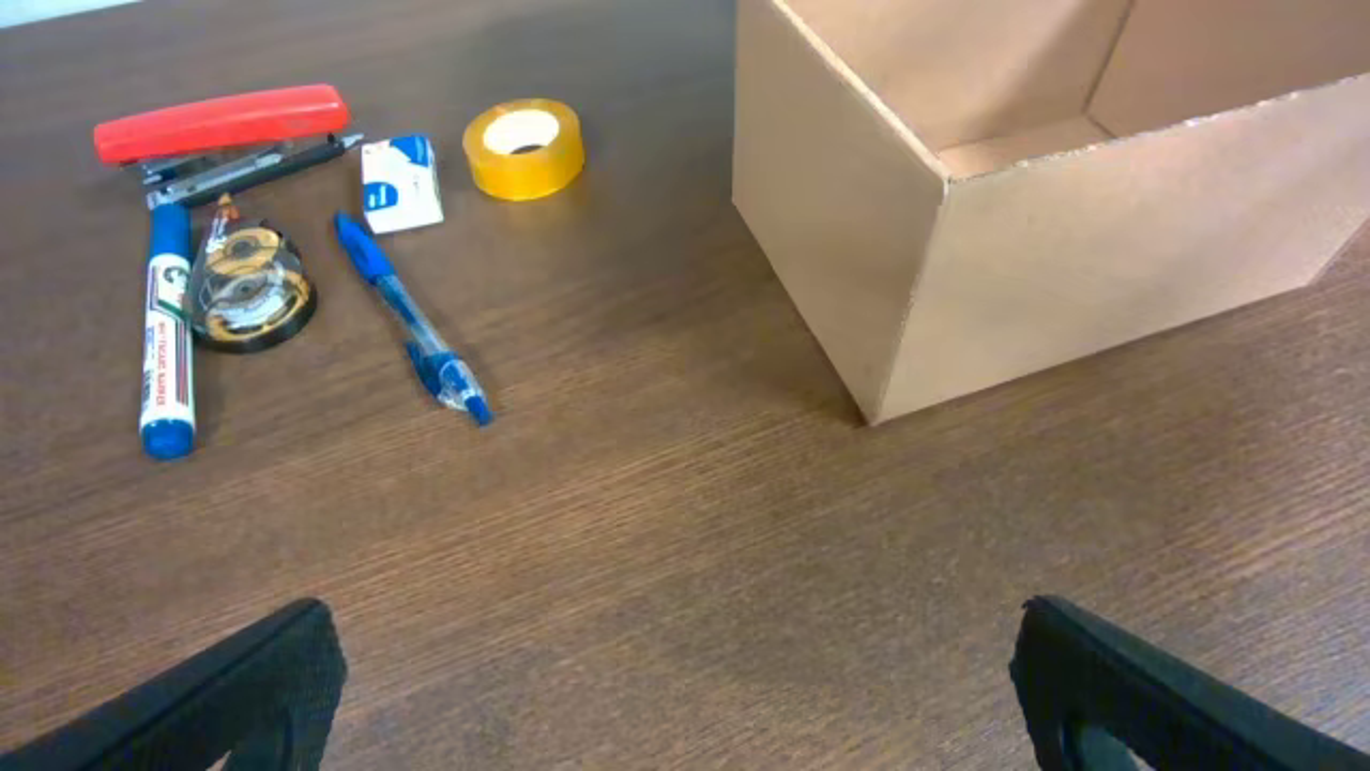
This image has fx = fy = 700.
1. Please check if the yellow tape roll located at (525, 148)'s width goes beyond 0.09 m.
no
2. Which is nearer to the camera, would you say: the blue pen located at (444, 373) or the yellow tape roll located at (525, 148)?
the blue pen
